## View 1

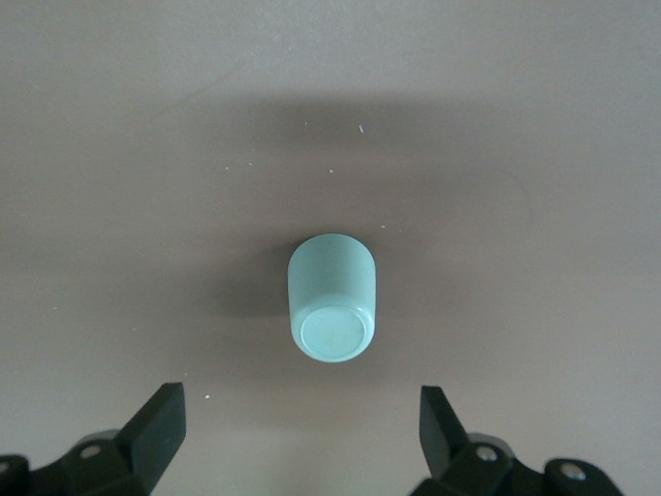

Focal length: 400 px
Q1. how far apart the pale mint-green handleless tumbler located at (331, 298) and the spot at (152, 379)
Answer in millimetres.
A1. ~240 millimetres

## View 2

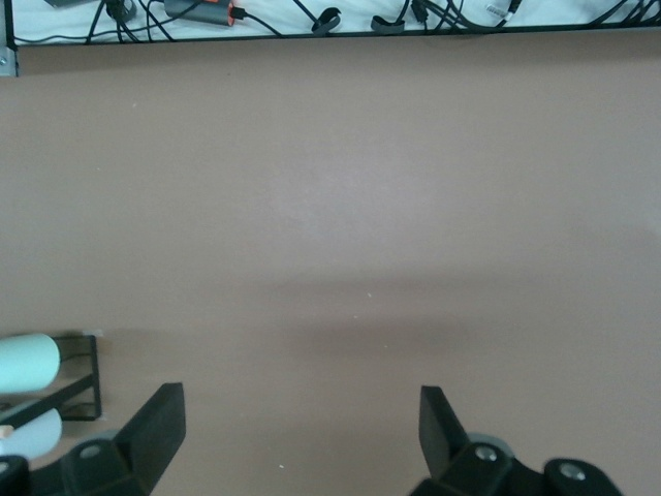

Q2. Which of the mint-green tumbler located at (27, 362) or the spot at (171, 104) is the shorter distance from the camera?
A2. The mint-green tumbler located at (27, 362)

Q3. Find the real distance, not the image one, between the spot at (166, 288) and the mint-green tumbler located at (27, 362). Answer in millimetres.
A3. ~189 millimetres

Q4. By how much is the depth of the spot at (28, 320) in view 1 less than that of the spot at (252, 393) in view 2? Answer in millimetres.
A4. 249 millimetres

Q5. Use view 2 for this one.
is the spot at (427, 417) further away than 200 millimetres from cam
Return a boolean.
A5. False

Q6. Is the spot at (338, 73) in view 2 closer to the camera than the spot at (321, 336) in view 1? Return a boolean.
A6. False

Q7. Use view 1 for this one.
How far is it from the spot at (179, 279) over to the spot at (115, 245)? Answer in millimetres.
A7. ~58 millimetres

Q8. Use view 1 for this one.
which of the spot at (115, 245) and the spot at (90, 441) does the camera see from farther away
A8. The spot at (115, 245)

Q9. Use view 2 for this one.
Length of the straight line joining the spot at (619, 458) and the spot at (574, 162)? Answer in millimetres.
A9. ~436 millimetres

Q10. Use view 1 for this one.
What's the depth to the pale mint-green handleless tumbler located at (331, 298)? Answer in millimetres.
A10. ~260 millimetres

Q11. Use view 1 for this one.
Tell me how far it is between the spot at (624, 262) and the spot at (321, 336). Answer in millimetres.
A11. ~276 millimetres

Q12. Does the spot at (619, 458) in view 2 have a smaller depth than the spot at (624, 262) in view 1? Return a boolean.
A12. False

